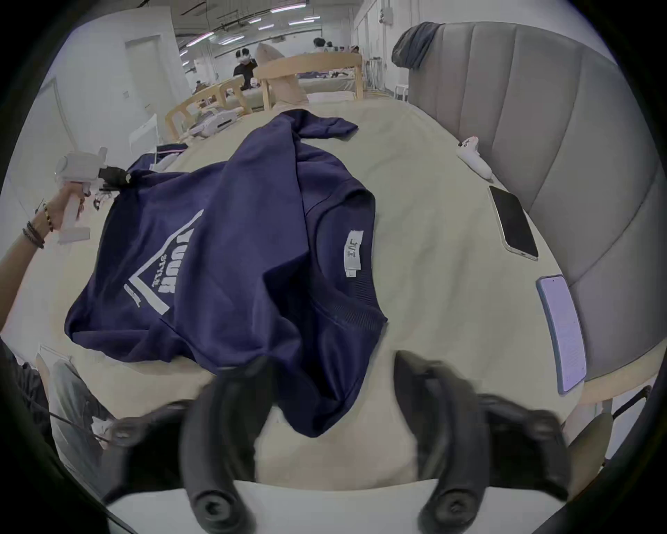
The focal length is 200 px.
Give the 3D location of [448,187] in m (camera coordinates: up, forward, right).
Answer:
(0.131, 0.269, 0.186)

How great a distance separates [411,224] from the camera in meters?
0.229

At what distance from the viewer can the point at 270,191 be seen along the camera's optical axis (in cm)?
23.6

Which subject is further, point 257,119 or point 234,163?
point 257,119

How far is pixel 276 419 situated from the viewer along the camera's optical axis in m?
0.130

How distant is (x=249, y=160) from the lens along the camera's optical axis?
0.266 m

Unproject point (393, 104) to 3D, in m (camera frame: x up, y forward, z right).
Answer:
(0.657, 0.596, 0.243)

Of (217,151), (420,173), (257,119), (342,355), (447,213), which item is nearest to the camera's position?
(342,355)

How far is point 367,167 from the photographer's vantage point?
303 millimetres

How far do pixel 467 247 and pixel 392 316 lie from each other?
134 millimetres

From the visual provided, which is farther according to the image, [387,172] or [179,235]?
[387,172]

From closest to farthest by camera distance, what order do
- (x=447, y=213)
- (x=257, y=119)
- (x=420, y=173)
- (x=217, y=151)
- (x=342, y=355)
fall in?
(x=342, y=355), (x=447, y=213), (x=420, y=173), (x=217, y=151), (x=257, y=119)

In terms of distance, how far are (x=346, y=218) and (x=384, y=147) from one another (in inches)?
9.42

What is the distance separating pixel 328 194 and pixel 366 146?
20.0 cm

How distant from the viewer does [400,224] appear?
230 mm

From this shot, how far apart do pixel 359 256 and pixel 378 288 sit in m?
0.038

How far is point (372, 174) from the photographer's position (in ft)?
0.953

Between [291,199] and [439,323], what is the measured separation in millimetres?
212

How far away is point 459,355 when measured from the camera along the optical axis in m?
0.144

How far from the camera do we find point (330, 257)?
196 mm

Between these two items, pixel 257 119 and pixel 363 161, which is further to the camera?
pixel 257 119

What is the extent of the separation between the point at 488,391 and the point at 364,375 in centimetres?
12.2

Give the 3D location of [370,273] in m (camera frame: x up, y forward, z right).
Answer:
(-0.006, 0.193, 0.036)
